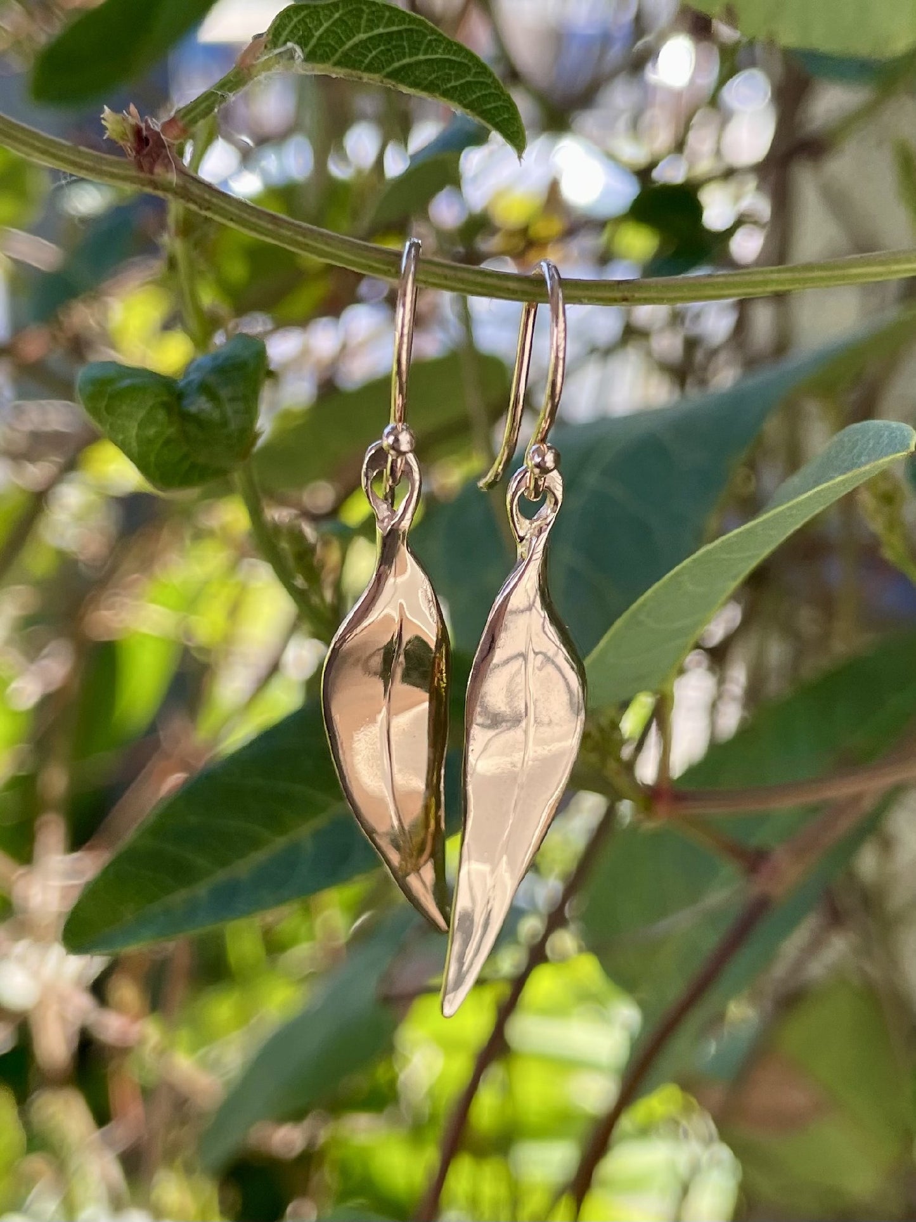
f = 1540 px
the earring located at <516, 688> camera distance - 90mm.
the broad green leaf located at <234, 843> vs the earring hook wire located at <401, 369> closest - The earring hook wire.
the spot at <691, 250> range from camera - 154mm.
the earring hook wire located at <401, 369>–the earring located at <516, 688> distance - 20mm.
